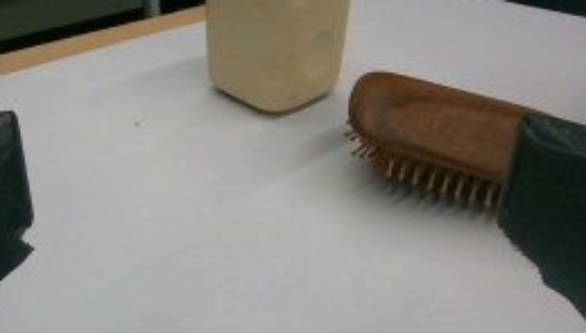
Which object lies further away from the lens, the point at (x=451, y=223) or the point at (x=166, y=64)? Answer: The point at (x=166, y=64).
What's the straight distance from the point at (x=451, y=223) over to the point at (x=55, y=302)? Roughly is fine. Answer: 20 cm.
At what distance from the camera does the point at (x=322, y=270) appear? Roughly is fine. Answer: 23 cm.
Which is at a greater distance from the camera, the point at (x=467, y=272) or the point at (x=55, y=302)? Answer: The point at (x=467, y=272).
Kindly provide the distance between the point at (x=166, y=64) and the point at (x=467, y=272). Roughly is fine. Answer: 30 cm.
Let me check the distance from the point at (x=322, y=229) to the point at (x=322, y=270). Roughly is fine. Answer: 3 cm.
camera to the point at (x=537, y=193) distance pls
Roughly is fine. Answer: 8 cm.
